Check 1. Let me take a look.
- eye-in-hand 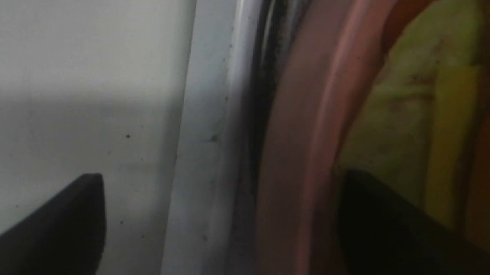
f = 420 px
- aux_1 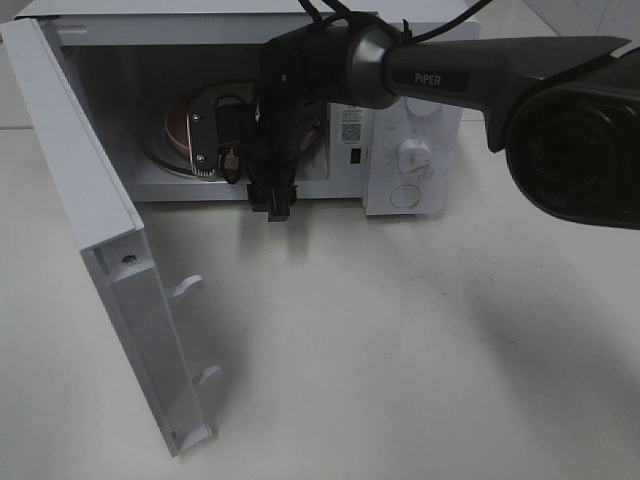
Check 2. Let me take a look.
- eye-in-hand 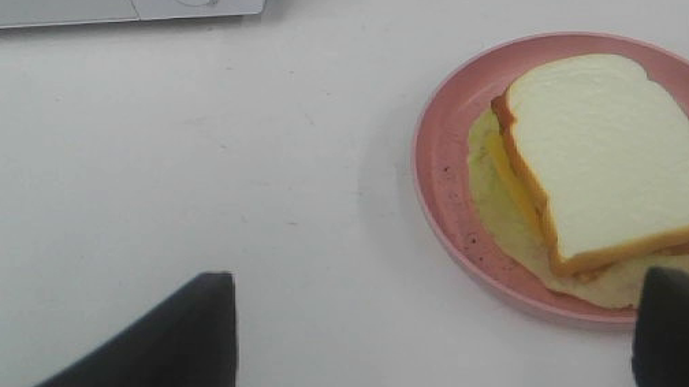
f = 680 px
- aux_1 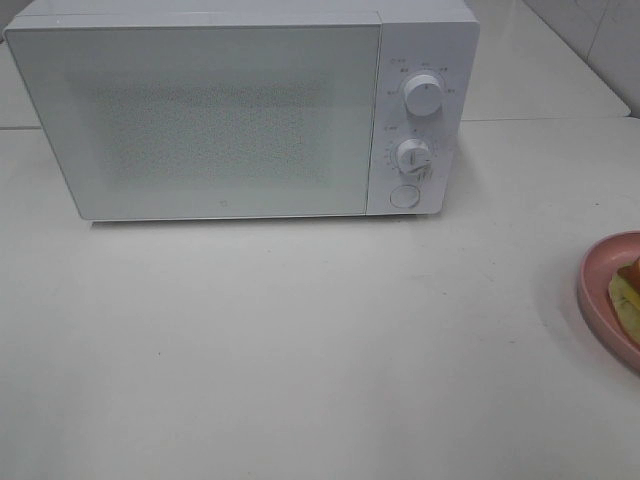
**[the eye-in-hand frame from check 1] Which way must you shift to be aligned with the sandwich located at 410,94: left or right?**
right

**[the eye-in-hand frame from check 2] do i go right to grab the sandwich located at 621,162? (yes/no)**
yes

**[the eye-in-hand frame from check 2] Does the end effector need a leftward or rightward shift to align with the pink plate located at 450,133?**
right

